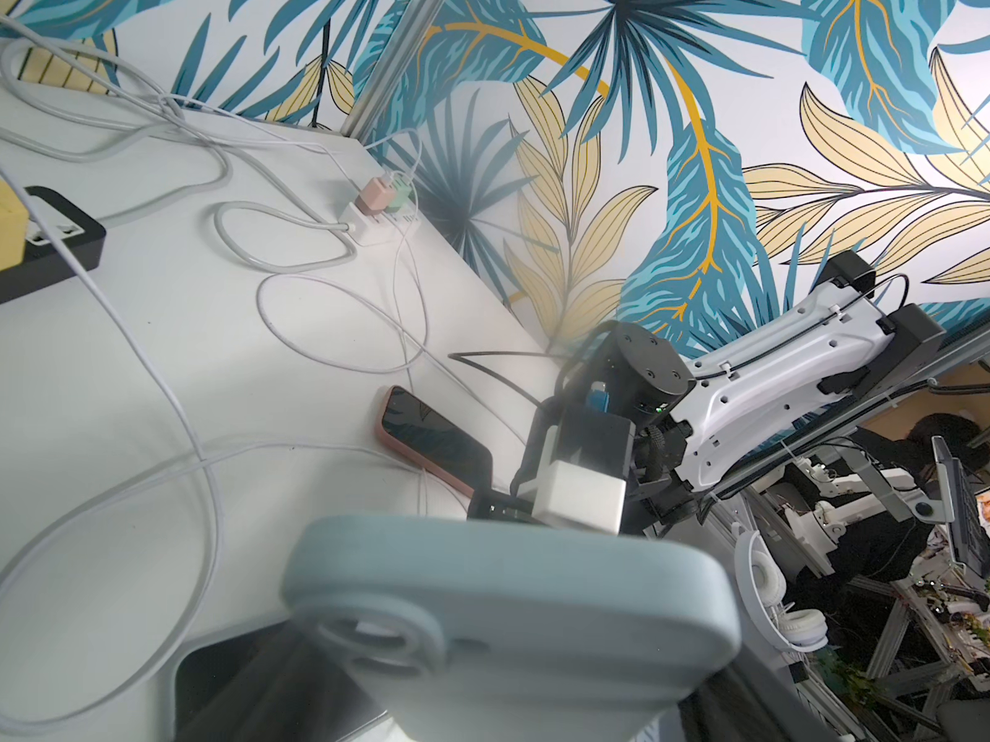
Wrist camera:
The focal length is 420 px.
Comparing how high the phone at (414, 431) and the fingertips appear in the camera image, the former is higher.
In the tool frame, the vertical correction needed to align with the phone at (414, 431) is 0.166 m down.
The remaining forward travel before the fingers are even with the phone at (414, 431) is 0.304 m.
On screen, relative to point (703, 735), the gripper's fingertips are higher.
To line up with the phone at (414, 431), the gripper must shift left.
